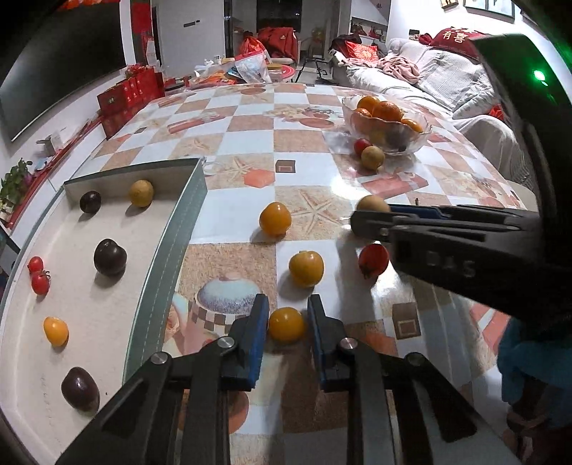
Q1. Guess how far the spot at <442, 226> is from the lens. Report lengths in cm. Use a full sentence.
A1. The distance from the camera to the spot at <442, 226> is 7.4cm.

Q2. Determine whether the spot at <359, 152> is positioned at a distance of less than 50cm from the camera. True or false?
A2. true

Q3. Depth of the spot at <247, 160> from the viewer in cm? Use a full sentence.
A3. Along the camera's viewing axis, the spot at <247, 160> is 22.2cm out.

Q4. I'd like to know the distance between the spot at <247, 160> and the spot at <231, 427>. Report lengths in cm. Use a full sentence.
A4. The distance separating the spot at <247, 160> and the spot at <231, 427> is roughly 23.3cm.

Q5. In this picture, how far from the camera is the spot at <231, 427> in cm? Use a full sentence.
A5. The picture puts the spot at <231, 427> at a depth of 8.4cm.

Q6. Could you check if the spot at <265, 430> is closer to the camera than 20cm? True or false?
A6. true

